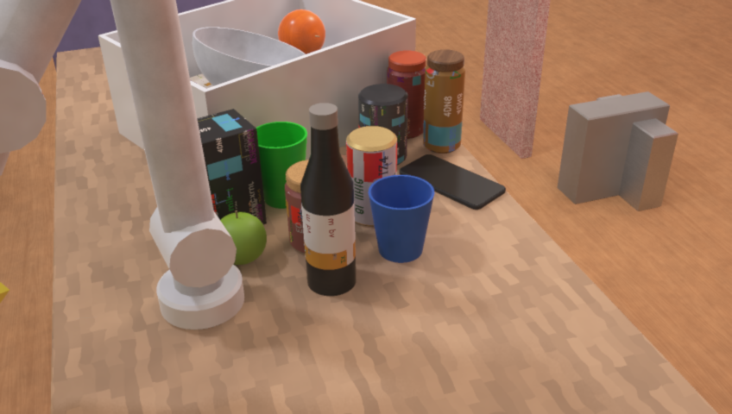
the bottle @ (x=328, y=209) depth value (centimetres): 83.0
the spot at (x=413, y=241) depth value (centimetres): 93.0
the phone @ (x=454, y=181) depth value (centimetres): 109.9
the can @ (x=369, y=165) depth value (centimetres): 96.3
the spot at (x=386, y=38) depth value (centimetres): 118.3
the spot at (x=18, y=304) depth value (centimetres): 202.2
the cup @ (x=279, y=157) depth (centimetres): 100.4
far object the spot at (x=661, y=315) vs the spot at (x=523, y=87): spot at (x=523, y=87)
